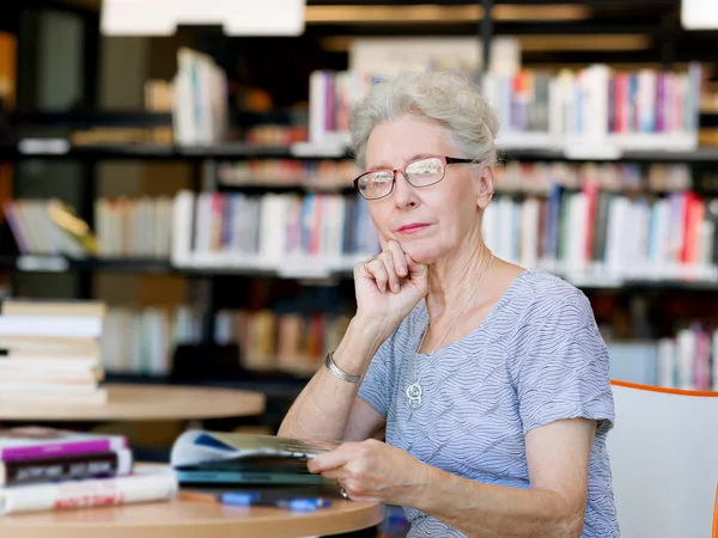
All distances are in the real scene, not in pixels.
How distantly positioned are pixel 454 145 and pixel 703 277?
2.69 meters

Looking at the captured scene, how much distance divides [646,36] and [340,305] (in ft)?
9.21

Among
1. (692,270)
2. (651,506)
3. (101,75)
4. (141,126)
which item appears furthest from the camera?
(101,75)

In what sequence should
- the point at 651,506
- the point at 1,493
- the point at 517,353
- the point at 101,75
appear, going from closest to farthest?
1. the point at 1,493
2. the point at 517,353
3. the point at 651,506
4. the point at 101,75

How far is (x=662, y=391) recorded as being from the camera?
202cm

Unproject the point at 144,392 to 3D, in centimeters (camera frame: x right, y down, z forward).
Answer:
(-60, 34, 304)

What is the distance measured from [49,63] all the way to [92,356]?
17.6 feet

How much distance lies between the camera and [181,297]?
26.6ft

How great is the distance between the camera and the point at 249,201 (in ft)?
15.1

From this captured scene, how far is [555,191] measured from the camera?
4301 mm

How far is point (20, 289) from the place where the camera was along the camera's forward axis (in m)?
6.26

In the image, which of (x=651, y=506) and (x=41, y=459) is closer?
(x=41, y=459)

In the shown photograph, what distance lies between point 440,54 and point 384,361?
491 cm

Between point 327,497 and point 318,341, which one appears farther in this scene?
point 318,341

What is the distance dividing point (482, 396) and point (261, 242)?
2986mm

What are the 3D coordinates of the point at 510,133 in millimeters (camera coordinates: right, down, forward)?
(601, -540, 4344)

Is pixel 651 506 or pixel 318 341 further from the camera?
pixel 318 341

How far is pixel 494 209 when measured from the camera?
429 centimetres

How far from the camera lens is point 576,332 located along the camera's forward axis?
1618 mm

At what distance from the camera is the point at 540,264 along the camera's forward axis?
427cm

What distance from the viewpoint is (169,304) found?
8.02 metres

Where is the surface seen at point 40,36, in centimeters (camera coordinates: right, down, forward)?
(-207, -151, 710)

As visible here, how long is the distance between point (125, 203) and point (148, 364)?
725 mm
